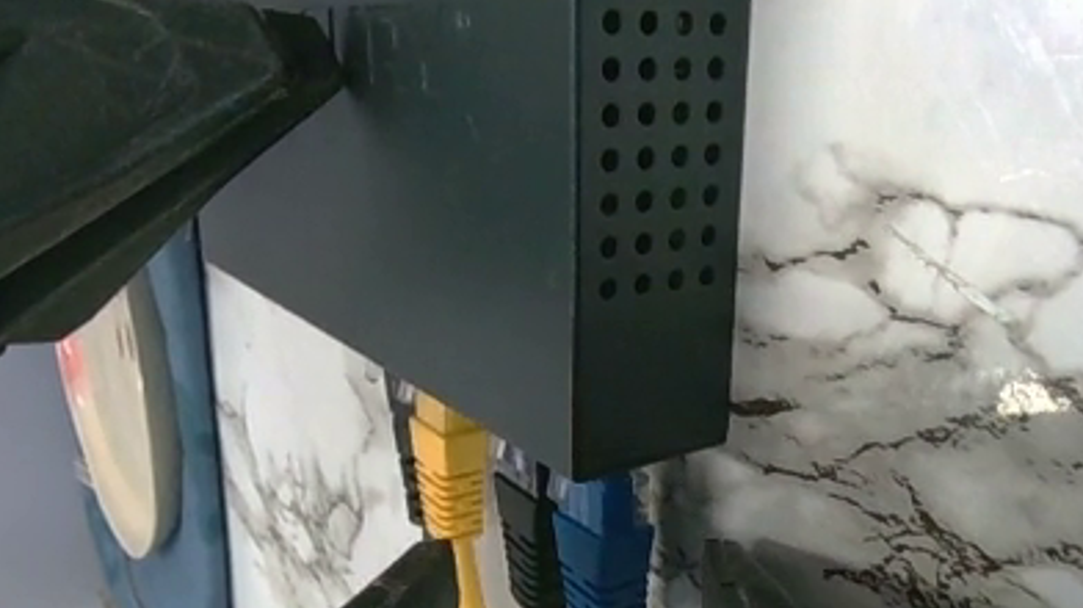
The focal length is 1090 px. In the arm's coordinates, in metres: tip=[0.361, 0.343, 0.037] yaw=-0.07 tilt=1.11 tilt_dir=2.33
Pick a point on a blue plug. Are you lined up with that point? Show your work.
Blue plug: at (606, 556)
Spot straight below the gripper: (591, 562)
Gap right in the picture ~ 0.003 m
Gap up in the picture ~ 0.001 m
Picture right, in the arm's axes = (cos(yaw), sin(yaw)) = (cos(-0.07), sin(-0.07)) = (0.998, -0.070)
Picture up, in the arm's axes = (-sin(yaw), cos(yaw)) = (0.070, 0.998)
Move = gap right * picture right + gap up * picture up = 0.003 * (0.998, -0.070) + 0.001 * (0.070, 0.998) = (0.003, 0.001) m
New position = tip + move = (0.361, 0.343) + (0.003, 0.001) = (0.364, 0.344) m
Distance to move = sqrt(0.003**2 + 0.001**2) = 0.003 m
Lined up (within 0.02 m)? 0.003 < 0.02, so yes
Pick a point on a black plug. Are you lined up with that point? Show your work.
Black plug: at (526, 537)
Spot straight below the gripper: (591, 562)
Gap right in the picture ~ -0.018 m
Gap up in the picture ~ -0.001 m
Picture right, in the arm's axes = (cos(yaw), sin(yaw)) = (cos(-0.07), sin(-0.07)) = (0.998, -0.070)
Picture up, in the arm's axes = (-sin(yaw), cos(yaw)) = (0.070, 0.998)
Move = gap right * picture right + gap up * picture up = -0.018 * (0.998, -0.070) + (-0.001) * (0.070, 0.998) = (-0.018, 0.000) m
New position = tip + move = (0.361, 0.343) + (-0.018, 0.000) = (0.343, 0.343) m
Distance to move = sqrt((-0.018)**2 + 0.000**2) = 0.018 m
Lined up (within 0.02 m)? 0.018 < 0.02, so yes
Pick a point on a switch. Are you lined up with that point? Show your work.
Switch: at (451, 31)
Spot straight below the gripper: (591, 562)
Gap right in the picture ~ -0.011 m
Gap up in the picture ~ 0.070 m
Picture right, in the arm's axes = (cos(yaw), sin(yaw)) = (cos(-0.07), sin(-0.07)) = (0.998, -0.070)
Picture up, in the arm's axes = (-sin(yaw), cos(yaw)) = (0.070, 0.998)
Move = gap right * picture right + gap up * picture up = -0.011 * (0.998, -0.070) + 0.070 * (0.070, 0.998) = (-0.006, 0.071) m
New position = tip + move = (0.361, 0.343) + (-0.006, 0.071) = (0.355, 0.414) m
Distance to move = sqrt((-0.006)**2 + 0.071**2) = 0.071 m
Lined up (within 0.02 m)? 0.071 >= 0.02, so no
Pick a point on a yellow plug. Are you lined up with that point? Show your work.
Yellow plug: at (451, 479)
Spot straight below the gripper: (591, 562)
Gap right in the picture ~ -0.045 m
Gap up in the picture ~ 0.002 m
Picture right, in the arm's axes = (cos(yaw), sin(yaw)) = (cos(-0.07), sin(-0.07)) = (0.998, -0.070)
Picture up, in the arm's axes = (-sin(yaw), cos(yaw)) = (0.070, 0.998)
Move = gap right * picture right + gap up * picture up = -0.045 * (0.998, -0.070) + 0.002 * (0.070, 0.998) = (-0.045, 0.005) m
New position = tip + move = (0.361, 0.343) + (-0.045, 0.005) = (0.316, 0.348) m
Distance to move = sqrt((-0.045)**2 + 0.005**2) = 0.045 m
Lined up (within 0.02 m)? 0.045 >= 0.02, so no
